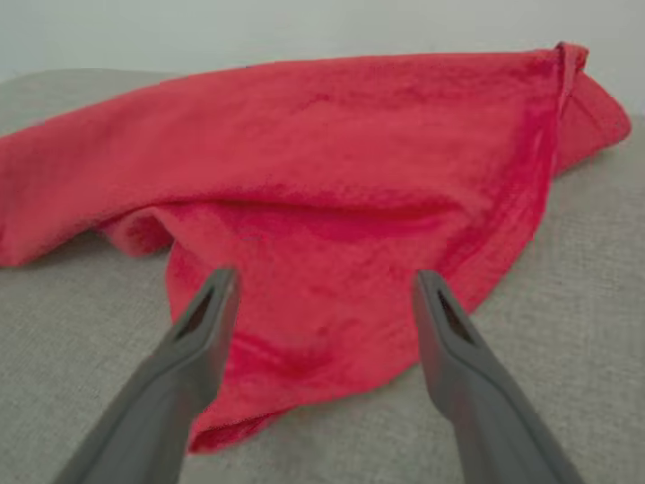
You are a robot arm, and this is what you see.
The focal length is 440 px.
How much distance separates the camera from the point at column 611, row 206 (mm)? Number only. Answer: 202
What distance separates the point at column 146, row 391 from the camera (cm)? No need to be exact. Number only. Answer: 8
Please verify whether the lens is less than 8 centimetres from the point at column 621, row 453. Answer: No.
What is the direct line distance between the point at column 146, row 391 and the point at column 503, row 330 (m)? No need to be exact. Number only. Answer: 0.13
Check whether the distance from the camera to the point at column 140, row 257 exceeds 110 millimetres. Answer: Yes.
